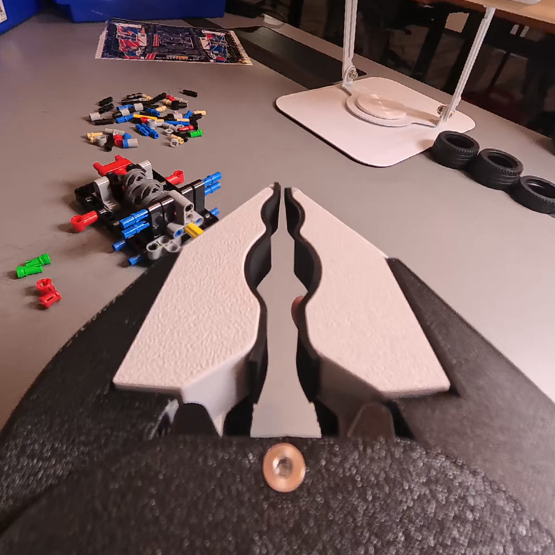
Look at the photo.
Measured from the camera, the surface at 241,234 is 10 centimetres away.
Measured from the camera, the surface at 318,49 is 55 centimetres away.
Measured from the camera, the surface at 322,99 is 41 centimetres away.
Measured from the camera, the surface at 330,27 is 195 centimetres away.
Measured from the camera, the surface at 472,33 is 131 centimetres away.
Measured from the camera, the surface at 374,397 is 7 centimetres away.
